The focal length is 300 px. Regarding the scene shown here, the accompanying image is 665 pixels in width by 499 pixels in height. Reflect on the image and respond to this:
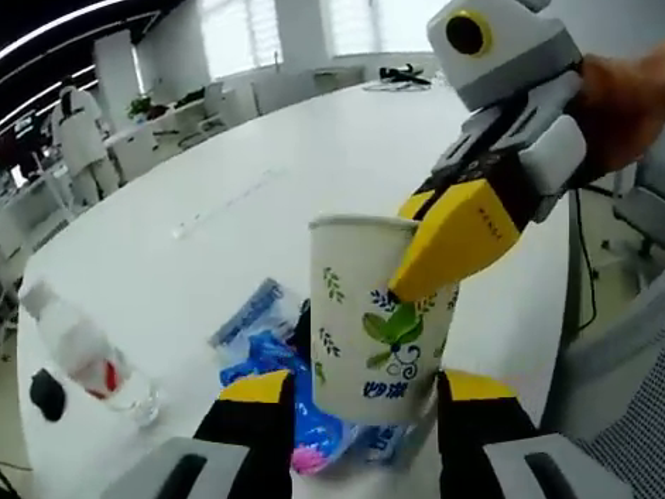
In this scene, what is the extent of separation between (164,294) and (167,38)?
21.122 ft

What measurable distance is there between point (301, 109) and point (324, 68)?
6.221 feet

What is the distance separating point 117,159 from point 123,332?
9.890 ft

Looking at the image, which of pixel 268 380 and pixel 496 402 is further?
pixel 268 380

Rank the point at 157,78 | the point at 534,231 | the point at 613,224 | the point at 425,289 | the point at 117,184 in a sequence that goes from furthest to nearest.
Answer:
the point at 157,78 > the point at 117,184 > the point at 613,224 > the point at 534,231 > the point at 425,289

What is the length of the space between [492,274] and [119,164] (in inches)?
130.83

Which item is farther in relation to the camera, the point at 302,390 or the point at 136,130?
the point at 136,130

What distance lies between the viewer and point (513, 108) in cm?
12.6

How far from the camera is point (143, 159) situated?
104.64 inches

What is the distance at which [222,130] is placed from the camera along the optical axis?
9.355ft

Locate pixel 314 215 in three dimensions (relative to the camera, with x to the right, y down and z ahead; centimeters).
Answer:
(-3.0, -5.4, 48.0)

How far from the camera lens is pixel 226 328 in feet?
0.943

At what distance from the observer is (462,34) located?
0.372ft

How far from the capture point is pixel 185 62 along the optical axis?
4.200 m

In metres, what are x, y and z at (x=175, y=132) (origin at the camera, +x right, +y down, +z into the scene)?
(-1.929, -1.380, 3.064)

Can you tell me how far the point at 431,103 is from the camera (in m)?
1.047

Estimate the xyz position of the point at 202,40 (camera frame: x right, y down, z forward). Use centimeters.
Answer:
(-224.2, -335.6, 368.1)

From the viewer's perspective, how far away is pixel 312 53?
275.8 cm

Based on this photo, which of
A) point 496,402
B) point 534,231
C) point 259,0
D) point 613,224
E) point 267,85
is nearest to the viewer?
point 496,402

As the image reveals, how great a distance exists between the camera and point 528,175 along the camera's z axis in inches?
3.52

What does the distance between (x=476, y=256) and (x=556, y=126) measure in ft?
0.197

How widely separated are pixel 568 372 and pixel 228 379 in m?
0.320
